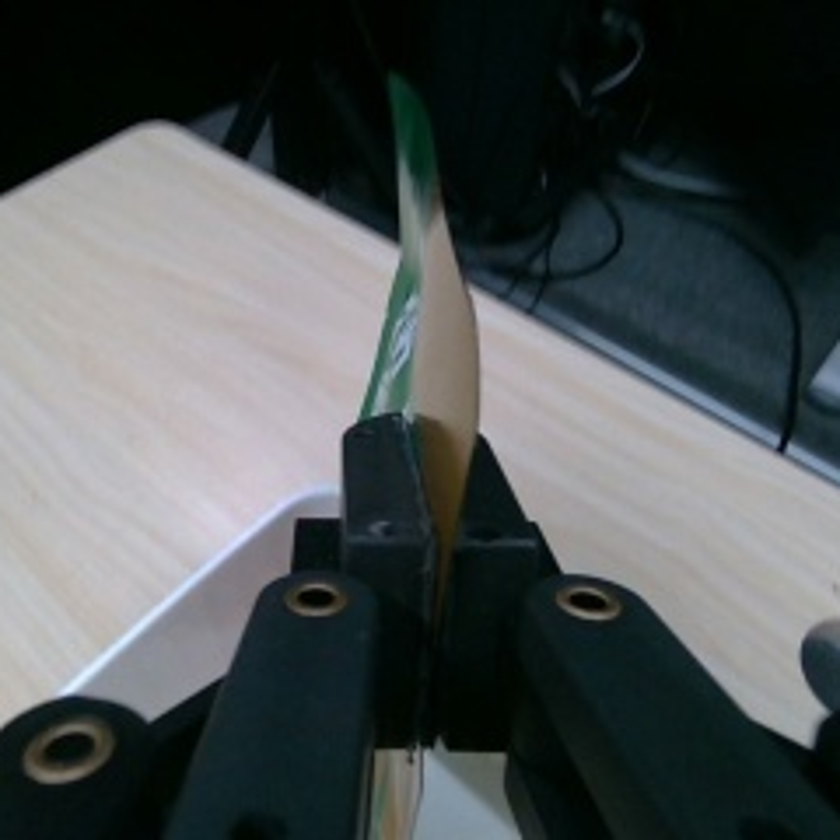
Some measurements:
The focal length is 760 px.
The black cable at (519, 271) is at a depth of 142.7 cm.
